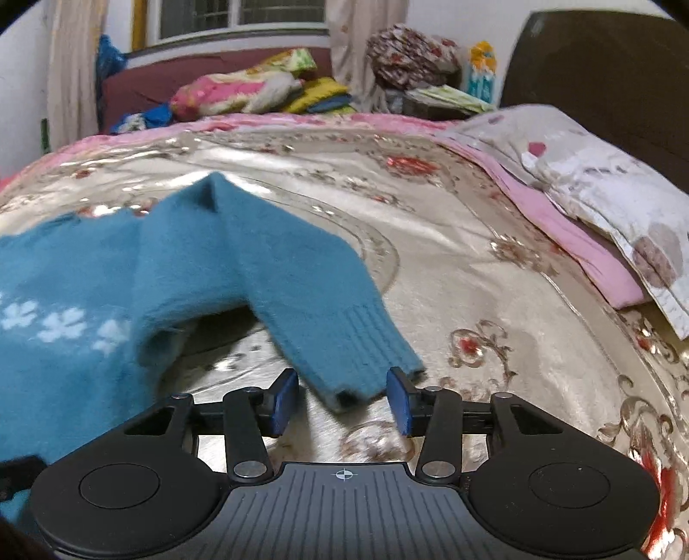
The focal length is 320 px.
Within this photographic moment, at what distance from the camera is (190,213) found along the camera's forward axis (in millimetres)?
227

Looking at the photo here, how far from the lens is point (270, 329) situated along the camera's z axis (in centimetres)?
16.1

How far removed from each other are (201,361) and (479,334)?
0.606 feet

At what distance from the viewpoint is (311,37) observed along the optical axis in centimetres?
151.6

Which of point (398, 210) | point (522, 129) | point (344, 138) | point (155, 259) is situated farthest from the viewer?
point (344, 138)

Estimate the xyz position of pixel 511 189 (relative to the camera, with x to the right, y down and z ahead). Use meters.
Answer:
(0.285, -0.186, 0.477)

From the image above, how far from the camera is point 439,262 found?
0.969ft

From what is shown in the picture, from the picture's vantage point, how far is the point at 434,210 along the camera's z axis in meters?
0.41

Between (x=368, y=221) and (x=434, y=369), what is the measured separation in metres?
0.21

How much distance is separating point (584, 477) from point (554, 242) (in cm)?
41.9

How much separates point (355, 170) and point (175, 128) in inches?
29.57

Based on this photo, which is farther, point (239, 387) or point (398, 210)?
point (398, 210)

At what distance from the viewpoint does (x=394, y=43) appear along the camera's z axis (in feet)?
4.24

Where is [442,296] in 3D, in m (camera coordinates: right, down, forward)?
(0.077, -0.002, 0.249)

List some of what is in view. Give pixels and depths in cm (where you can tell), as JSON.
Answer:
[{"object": "dark headboard", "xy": [603, 65]}, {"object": "spotted pillow", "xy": [603, 181], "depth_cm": 31.3}]

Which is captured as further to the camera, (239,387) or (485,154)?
(485,154)

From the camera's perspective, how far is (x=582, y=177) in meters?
0.34

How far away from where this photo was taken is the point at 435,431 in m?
0.07
